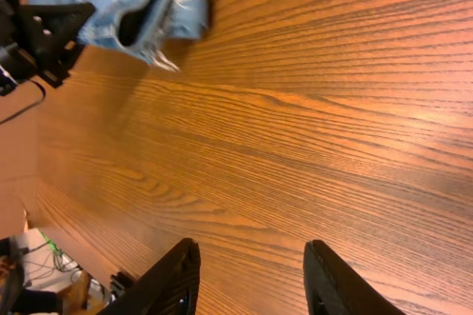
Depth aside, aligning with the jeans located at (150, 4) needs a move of 0.13m to the left and 0.07m up.
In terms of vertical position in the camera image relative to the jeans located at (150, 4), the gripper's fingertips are further down.
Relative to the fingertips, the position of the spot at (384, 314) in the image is lower.
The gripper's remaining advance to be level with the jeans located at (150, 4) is 0.35m.
